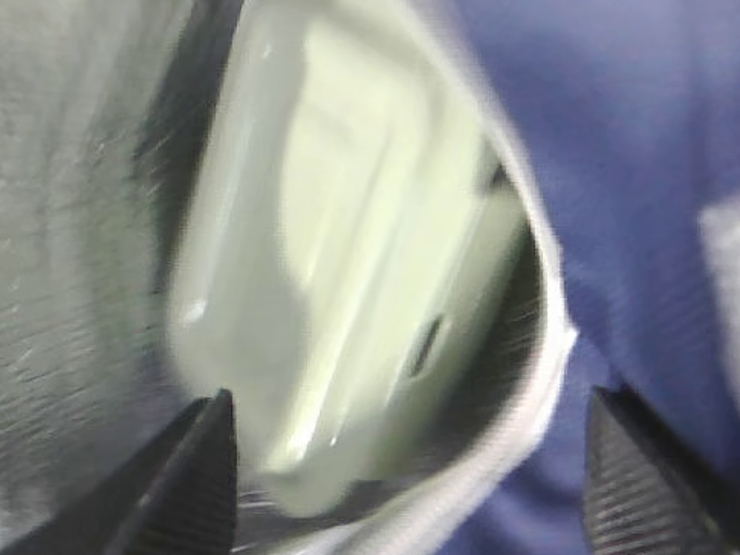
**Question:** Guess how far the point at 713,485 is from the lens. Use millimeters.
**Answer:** about 86 mm

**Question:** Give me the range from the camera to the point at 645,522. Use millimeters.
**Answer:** about 92 mm

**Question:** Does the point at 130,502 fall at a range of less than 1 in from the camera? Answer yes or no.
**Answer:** no

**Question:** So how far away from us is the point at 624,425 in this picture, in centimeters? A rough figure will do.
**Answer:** about 10 cm

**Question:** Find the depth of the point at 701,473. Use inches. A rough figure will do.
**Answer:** about 3 in

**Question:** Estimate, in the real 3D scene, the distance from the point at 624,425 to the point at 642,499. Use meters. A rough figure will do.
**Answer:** about 0.01 m

